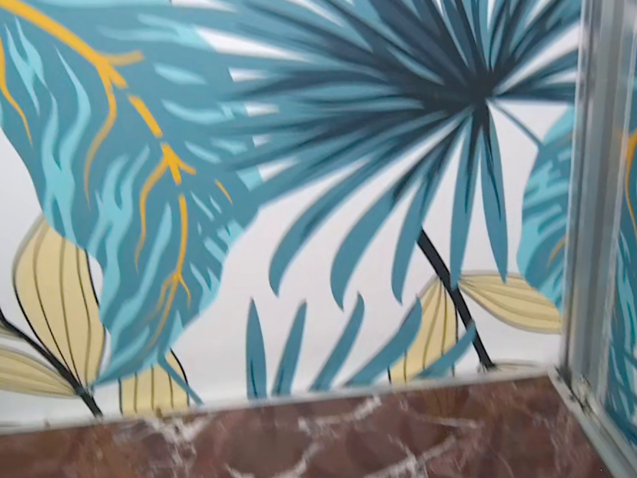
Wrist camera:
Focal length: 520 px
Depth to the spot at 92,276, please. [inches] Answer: Approximately 21.3 inches
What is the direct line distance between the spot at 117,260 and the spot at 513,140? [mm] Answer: Approximately 411 millimetres
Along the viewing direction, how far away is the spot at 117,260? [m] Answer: Approximately 0.535 metres
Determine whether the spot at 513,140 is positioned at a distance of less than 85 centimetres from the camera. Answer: Yep
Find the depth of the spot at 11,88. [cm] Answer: Approximately 47.7 centimetres
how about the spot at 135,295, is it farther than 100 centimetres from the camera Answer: Nope
